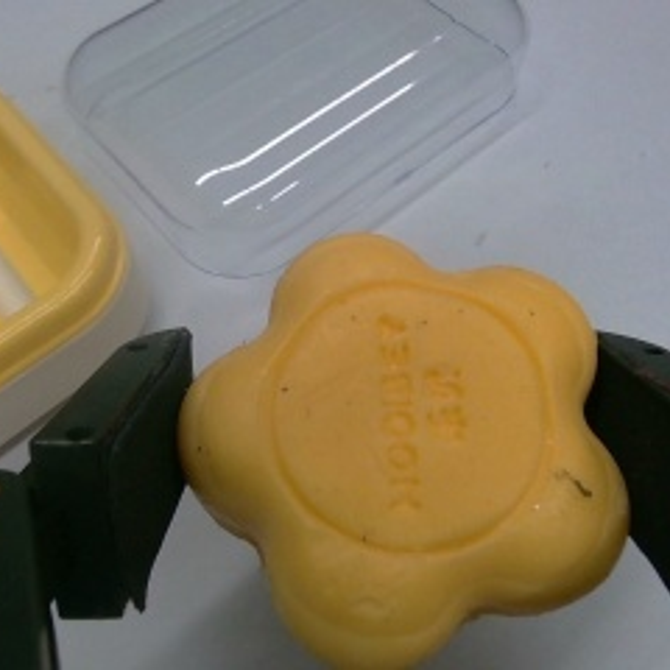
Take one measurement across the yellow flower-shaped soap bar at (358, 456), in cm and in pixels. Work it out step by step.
Actual size ≈ 5.6 cm
Edge pixels: (213, 516), (593, 361)
Size in pixels = sqrt((593 - 213)^2 + (516 - 361)^2) = 410 px
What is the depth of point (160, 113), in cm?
19.9
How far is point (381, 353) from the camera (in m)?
0.075
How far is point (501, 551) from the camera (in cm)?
6.8
